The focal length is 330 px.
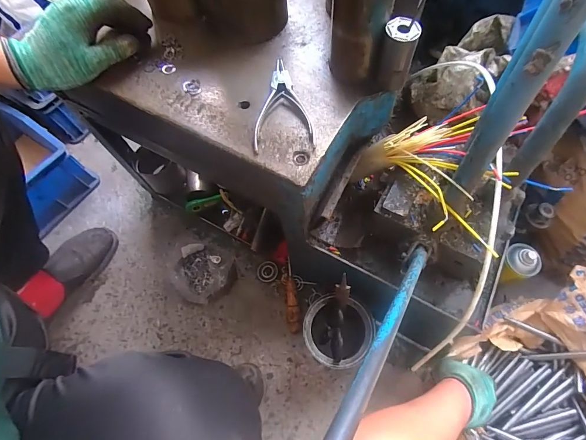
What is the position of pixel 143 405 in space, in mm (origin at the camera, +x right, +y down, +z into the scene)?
(-110, 137, 259)

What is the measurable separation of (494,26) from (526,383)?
0.604 m

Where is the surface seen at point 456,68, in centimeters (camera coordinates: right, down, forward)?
(25.1, -23.1, 47.7)

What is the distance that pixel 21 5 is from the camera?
2.489ft

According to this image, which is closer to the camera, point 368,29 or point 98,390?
point 98,390

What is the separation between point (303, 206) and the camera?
0.401 m

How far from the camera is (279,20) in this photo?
0.424 meters

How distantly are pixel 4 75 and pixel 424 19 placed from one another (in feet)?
2.088

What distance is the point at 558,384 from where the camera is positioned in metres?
0.542

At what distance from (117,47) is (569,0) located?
446mm

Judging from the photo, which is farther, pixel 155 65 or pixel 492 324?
pixel 492 324

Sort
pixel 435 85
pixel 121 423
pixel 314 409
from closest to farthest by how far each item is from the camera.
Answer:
1. pixel 121 423
2. pixel 435 85
3. pixel 314 409

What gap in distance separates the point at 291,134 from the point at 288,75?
0.263ft

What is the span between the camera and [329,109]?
1.285ft

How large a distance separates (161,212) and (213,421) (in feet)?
2.177

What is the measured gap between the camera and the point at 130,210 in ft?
2.769

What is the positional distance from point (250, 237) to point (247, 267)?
71 millimetres

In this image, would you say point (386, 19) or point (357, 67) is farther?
point (357, 67)

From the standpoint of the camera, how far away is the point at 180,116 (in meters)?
0.397

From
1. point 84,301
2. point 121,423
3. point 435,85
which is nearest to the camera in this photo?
point 121,423

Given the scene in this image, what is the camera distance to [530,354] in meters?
0.572

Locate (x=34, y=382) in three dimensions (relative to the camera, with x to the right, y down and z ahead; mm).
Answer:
(-270, 169, 373)

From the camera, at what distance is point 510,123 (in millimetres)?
272
